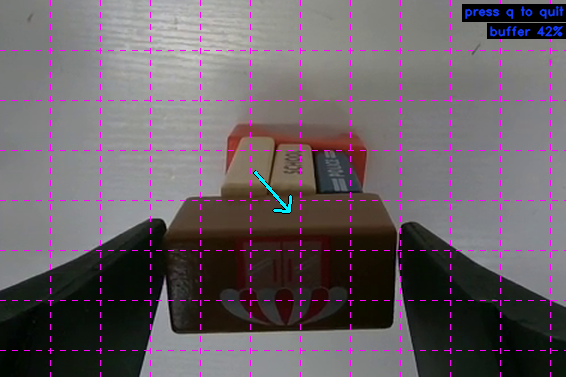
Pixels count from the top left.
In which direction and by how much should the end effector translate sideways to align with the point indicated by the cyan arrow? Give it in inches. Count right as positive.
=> +0.1
